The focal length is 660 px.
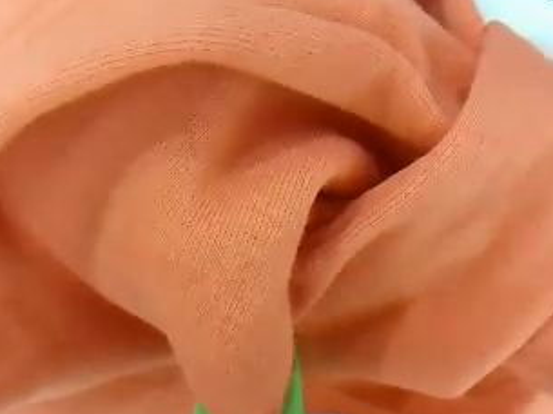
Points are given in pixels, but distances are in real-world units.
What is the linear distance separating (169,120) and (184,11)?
1.7cm

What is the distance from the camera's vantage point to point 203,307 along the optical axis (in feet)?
0.337

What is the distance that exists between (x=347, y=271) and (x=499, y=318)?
0.097ft

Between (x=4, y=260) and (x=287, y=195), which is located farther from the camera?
(x=4, y=260)

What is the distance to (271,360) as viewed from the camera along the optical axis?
107 millimetres

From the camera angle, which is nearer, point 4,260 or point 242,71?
point 242,71

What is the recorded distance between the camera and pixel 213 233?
9.9 cm

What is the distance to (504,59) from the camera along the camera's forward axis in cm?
10.3

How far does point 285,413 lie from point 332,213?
3.7 centimetres

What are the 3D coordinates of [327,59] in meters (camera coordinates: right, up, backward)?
(0.007, 0.021, -0.093)

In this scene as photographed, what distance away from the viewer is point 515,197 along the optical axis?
0.105m

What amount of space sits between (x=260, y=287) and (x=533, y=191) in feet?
0.157

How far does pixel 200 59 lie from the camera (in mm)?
91

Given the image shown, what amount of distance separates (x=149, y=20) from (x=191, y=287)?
0.134ft

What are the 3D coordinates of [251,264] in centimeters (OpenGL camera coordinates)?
(-0.4, -0.9, -9.9)

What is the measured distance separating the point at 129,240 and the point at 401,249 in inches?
1.76

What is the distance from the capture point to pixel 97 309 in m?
0.127

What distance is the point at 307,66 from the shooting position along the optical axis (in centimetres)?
9.3

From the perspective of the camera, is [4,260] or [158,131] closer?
[158,131]

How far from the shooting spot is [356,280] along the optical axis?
0.376 feet

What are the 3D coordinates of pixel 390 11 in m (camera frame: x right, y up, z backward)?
(0.018, 0.030, -0.099)
